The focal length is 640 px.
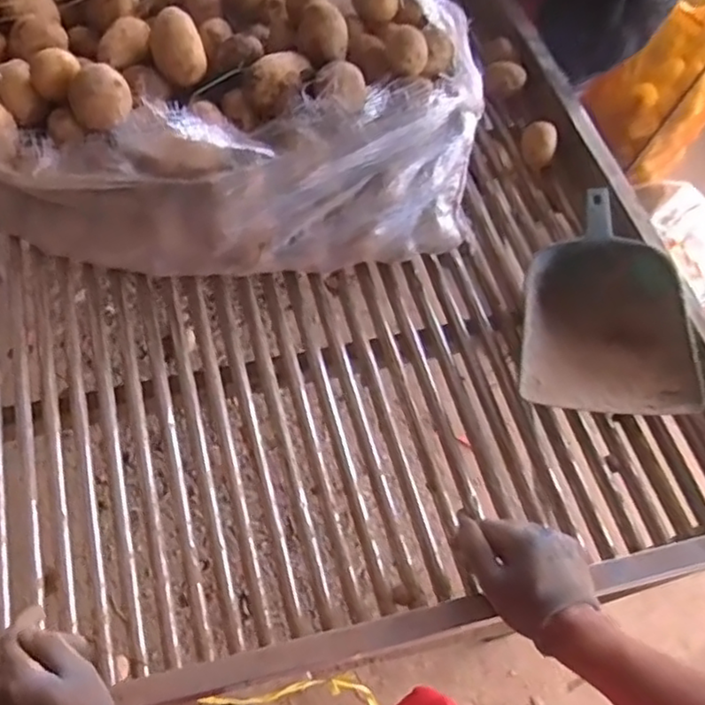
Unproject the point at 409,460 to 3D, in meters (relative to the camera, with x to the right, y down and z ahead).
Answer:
(0.062, 0.122, 0.714)

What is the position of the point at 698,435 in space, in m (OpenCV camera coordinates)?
(0.401, 0.101, 0.784)

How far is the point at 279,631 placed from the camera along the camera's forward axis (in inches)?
54.02

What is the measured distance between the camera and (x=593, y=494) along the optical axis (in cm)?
72.6

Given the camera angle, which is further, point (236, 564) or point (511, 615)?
point (236, 564)

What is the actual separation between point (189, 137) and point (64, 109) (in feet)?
0.53

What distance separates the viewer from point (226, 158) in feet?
2.28

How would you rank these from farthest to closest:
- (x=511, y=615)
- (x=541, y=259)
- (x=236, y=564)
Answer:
1. (x=236, y=564)
2. (x=541, y=259)
3. (x=511, y=615)

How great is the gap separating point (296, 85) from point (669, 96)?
1264mm

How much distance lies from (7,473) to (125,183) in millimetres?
333

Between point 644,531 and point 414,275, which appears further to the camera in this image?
point 414,275

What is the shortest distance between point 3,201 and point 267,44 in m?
0.37

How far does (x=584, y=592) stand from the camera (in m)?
0.57

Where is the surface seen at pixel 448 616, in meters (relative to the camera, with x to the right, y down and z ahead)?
(0.087, 0.241, 0.570)

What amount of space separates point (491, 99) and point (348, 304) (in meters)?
0.43

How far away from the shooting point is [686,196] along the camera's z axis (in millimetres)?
1764

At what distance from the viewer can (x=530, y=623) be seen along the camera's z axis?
21.76 inches

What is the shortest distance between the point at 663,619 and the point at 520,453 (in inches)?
44.35

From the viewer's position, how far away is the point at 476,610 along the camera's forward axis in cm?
57.3

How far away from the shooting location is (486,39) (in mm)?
1069

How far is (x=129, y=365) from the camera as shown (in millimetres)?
727

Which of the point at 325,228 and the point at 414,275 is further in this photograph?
the point at 414,275

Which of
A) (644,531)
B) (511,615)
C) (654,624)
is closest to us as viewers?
(511,615)
